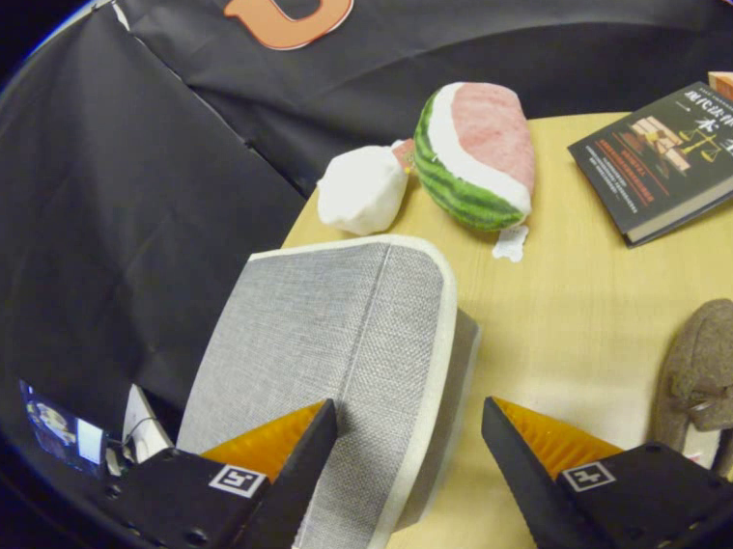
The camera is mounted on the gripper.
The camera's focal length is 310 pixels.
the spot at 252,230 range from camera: 0.962 metres
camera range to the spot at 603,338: 0.221 metres
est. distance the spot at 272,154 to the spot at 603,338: 0.998 metres
